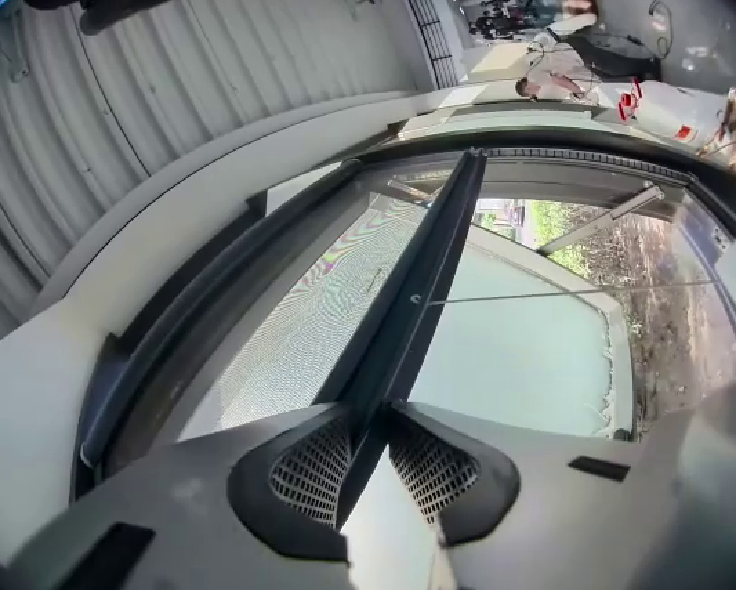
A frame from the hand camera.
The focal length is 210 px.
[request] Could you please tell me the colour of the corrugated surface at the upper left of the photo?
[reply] Light grey
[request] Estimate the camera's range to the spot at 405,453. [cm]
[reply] 8.8 centimeters
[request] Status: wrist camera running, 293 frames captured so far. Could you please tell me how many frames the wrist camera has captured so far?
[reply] 293 frames
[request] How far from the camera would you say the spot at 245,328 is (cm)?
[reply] 32.7 centimeters
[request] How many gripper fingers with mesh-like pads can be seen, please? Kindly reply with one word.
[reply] Two
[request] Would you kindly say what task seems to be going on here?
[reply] The gripper seems to be positioned at a window, perhaps to open or close it.
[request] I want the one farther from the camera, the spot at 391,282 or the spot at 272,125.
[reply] the spot at 272,125
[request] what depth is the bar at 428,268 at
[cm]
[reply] 14.7 centimeters
